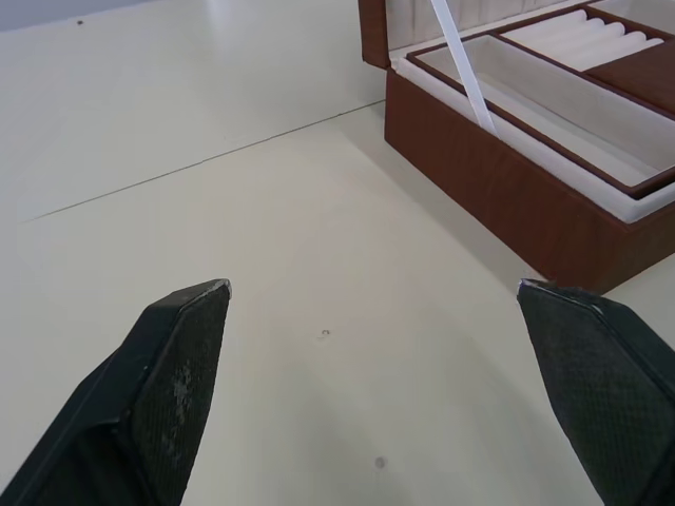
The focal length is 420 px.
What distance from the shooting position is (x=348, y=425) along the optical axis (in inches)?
6.26

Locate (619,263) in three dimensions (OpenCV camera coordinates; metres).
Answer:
(0.115, 0.005, 0.168)

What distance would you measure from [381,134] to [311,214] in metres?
0.095

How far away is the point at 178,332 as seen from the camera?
7.0 centimetres

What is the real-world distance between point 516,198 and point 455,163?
0.045 m

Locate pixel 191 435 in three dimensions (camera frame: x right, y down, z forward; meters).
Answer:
(-0.027, 0.034, 0.075)

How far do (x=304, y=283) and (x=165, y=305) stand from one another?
13.4cm

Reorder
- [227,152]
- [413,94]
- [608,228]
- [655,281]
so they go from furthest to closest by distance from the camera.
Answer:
[227,152], [413,94], [655,281], [608,228]

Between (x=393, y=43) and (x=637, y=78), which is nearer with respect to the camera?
(x=637, y=78)

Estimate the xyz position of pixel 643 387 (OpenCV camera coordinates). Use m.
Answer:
(0.045, 0.020, 0.060)

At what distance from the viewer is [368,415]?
6.35 inches

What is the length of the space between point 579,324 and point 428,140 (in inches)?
7.49

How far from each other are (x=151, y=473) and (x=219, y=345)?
0.035 metres

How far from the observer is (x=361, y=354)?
0.180 metres

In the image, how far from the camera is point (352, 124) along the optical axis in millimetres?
310

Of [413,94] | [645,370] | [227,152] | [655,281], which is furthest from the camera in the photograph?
[227,152]

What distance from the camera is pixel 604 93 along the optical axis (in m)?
0.212

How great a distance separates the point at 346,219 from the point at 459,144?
0.074 m

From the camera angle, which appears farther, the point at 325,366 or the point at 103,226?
the point at 103,226

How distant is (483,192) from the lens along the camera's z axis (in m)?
0.221

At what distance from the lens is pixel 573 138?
0.224 m

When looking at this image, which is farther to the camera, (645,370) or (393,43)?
(393,43)

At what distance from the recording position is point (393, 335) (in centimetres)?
18.6
